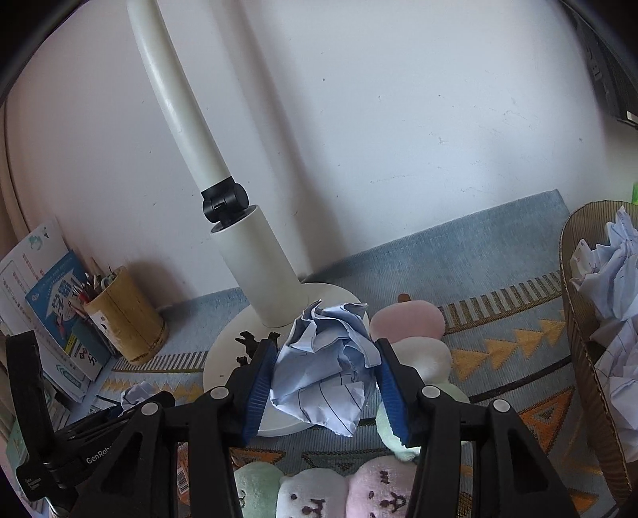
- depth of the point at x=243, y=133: 18.6 cm
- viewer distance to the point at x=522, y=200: 19.5 cm
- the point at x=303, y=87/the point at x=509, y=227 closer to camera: The point at x=303, y=87
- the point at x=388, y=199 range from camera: 21.6 cm
